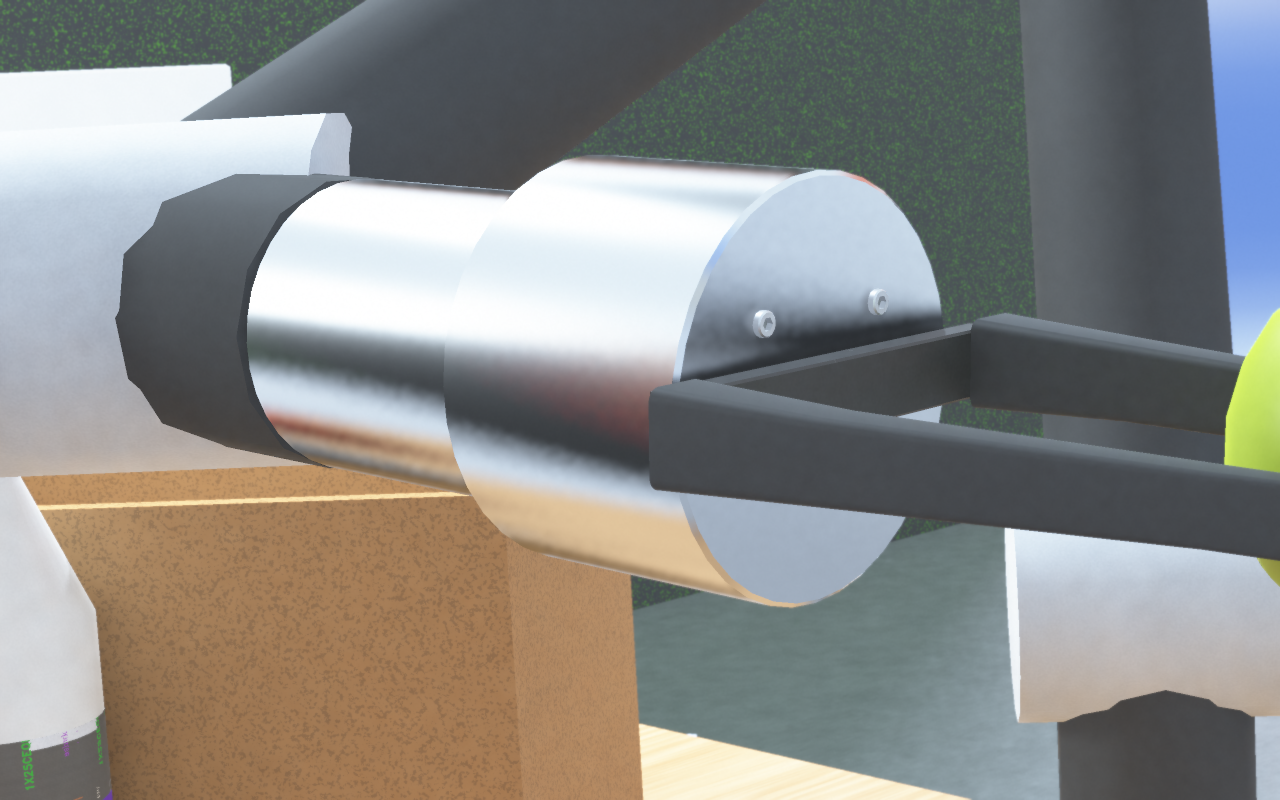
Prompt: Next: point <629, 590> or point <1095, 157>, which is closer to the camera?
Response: Point <1095, 157>.

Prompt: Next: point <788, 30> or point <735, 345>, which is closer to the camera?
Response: Point <735, 345>.

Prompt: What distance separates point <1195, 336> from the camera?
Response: 786 millimeters.

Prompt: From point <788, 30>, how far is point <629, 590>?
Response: 4219 millimeters.

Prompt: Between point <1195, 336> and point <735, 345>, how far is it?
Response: 396 millimeters.

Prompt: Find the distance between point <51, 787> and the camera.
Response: 846 millimeters.

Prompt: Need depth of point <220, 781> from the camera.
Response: 905 millimeters.

